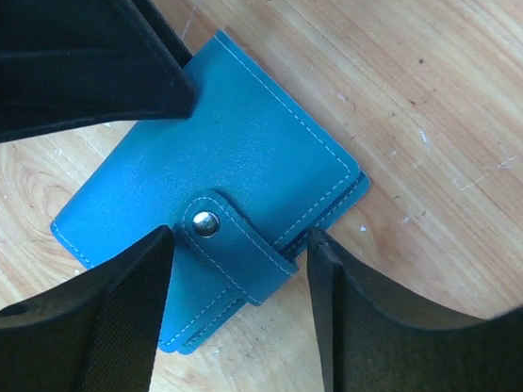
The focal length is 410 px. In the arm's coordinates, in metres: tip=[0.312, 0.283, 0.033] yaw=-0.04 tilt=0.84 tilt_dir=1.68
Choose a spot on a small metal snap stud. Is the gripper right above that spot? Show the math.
Small metal snap stud: pixel (205, 219)
Going straight down, the gripper lands at: (240, 236)
Error right in the image ≈ -0.013 m
Error up in the image ≈ 0.006 m
Image right, in the arm's axes = (cos(yaw), sin(yaw)) = (cos(-0.04), sin(-0.04)) = (0.999, -0.040)
Image up, in the arm's axes = (-sin(yaw), cos(yaw)) = (0.040, 0.999)
Move = error right * image right + error up * image up = -0.013 * (0.999, -0.040) + 0.006 * (0.040, 0.999) = (-0.013, 0.007) m
New position = tip + move = (0.312, 0.283) + (-0.013, 0.007) = (0.299, 0.290) m
Length of the move = sqrt((-0.013)^2 + 0.007^2) = 0.015 m
Lined up (within 0.02 m)? 0.015 < 0.02, so yes
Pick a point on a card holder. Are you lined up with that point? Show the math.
Card holder: pixel (241, 171)
Going straight down, the gripper lands at: (240, 236)
Error right in the image ≈ 0.000 m
Error up in the image ≈ 0.024 m
Image right, in the arm's axes = (cos(yaw), sin(yaw)) = (cos(-0.04), sin(-0.04)) = (0.999, -0.040)
Image up, in the arm's axes = (-sin(yaw), cos(yaw)) = (0.040, 0.999)
Move = error right * image right + error up * image up = 0.000 * (0.999, -0.040) + 0.024 * (0.040, 0.999) = (0.001, 0.024) m
New position = tip + move = (0.312, 0.283) + (0.001, 0.024) = (0.313, 0.307) m
Length of the move = sqrt(0.001^2 + 0.024^2) = 0.024 m
Lined up (within 0.02 m)? 0.024 >= 0.02, so no
